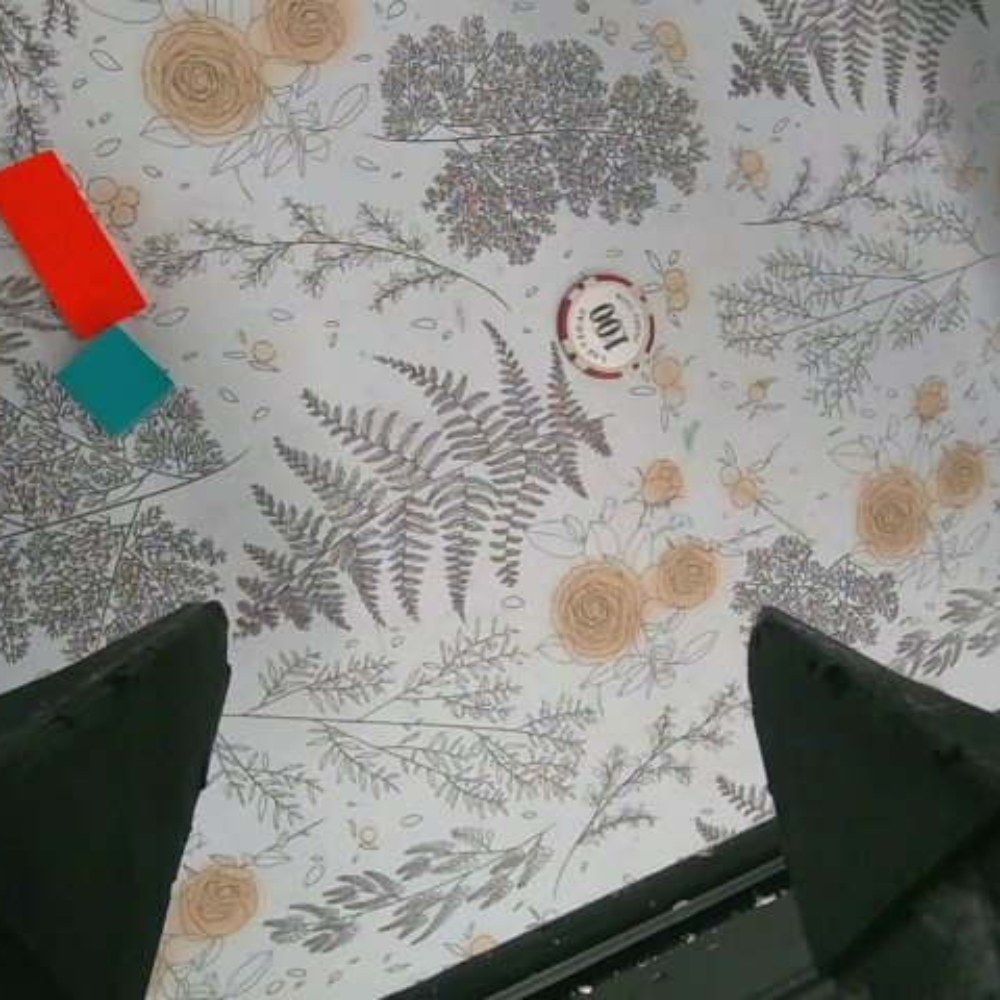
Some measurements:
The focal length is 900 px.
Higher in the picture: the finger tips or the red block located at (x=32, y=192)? the red block located at (x=32, y=192)
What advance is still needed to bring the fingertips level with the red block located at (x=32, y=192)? ~0.167 metres
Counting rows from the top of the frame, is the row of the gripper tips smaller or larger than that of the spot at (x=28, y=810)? smaller
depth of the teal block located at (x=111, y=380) ~0.274 metres
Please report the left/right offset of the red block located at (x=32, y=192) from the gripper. left by 0.139 metres
